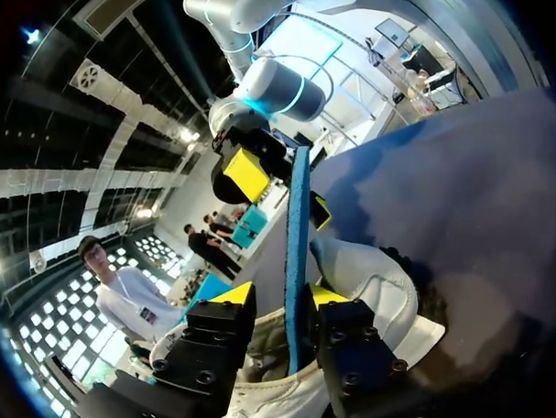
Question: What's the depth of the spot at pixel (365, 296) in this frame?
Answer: 9.1 cm

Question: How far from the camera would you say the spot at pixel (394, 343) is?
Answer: 8.9 cm

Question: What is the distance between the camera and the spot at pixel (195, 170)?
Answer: 658.2 cm

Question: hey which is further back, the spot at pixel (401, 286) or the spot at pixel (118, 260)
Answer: the spot at pixel (118, 260)

